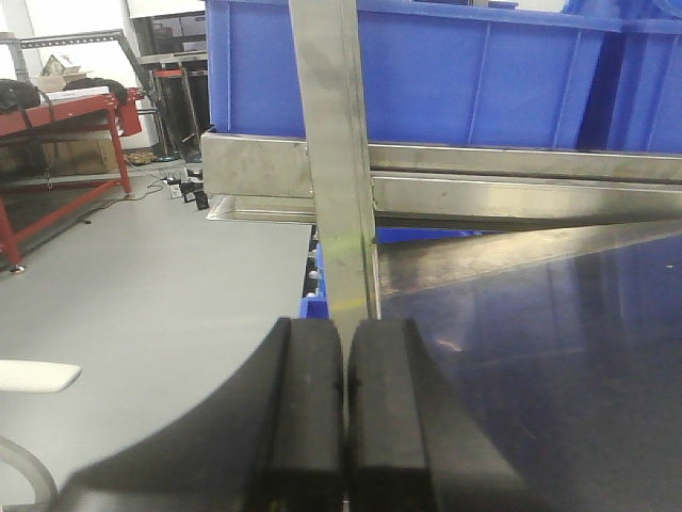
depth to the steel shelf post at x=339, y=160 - 55.5 cm
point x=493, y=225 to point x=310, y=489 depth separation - 52.5 cm
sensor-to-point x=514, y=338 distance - 37.5 cm
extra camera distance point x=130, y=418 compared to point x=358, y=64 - 104.5 cm
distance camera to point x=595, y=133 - 67.6 cm
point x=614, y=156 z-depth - 61.2 cm
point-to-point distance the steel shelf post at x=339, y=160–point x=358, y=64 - 9.7 cm
